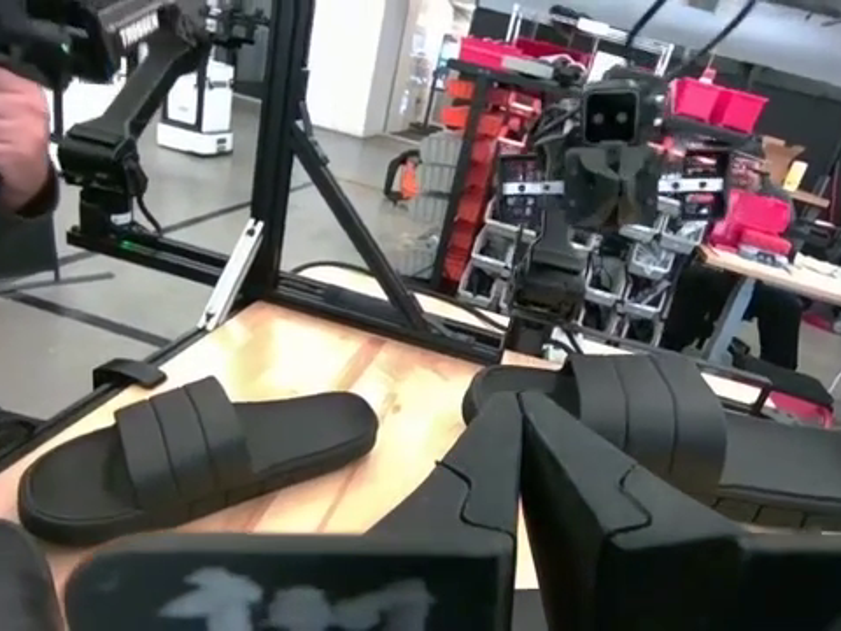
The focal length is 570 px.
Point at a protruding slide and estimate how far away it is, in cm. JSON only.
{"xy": [198, 453], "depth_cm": 38.8}
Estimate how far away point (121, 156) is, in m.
0.72
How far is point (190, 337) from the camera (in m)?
0.62
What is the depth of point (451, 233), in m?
2.58
